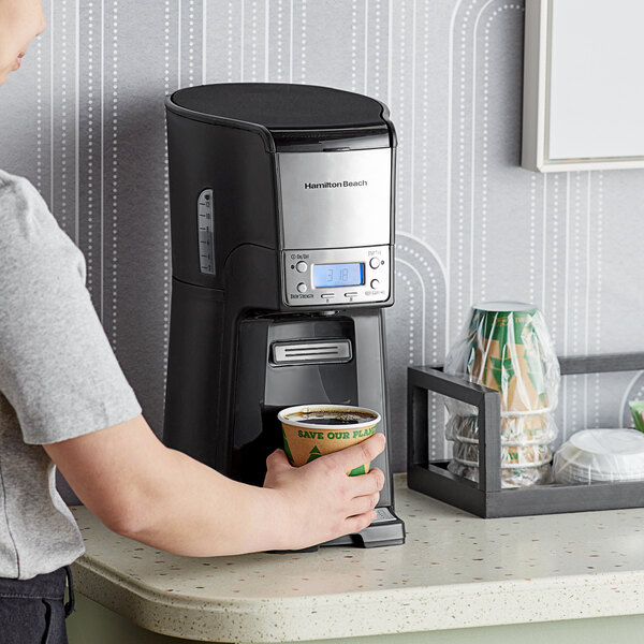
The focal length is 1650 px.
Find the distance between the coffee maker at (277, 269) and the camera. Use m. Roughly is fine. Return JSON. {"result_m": 1.3}
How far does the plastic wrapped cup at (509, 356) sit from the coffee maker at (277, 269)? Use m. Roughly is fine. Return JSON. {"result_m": 0.3}
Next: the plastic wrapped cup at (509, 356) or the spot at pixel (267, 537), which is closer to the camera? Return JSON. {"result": "spot at pixel (267, 537)"}
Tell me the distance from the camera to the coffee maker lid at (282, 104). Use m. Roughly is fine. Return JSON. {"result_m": 1.4}
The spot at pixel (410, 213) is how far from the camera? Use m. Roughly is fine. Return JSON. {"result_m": 1.6}
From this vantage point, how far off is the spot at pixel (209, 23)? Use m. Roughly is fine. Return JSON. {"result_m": 1.5}
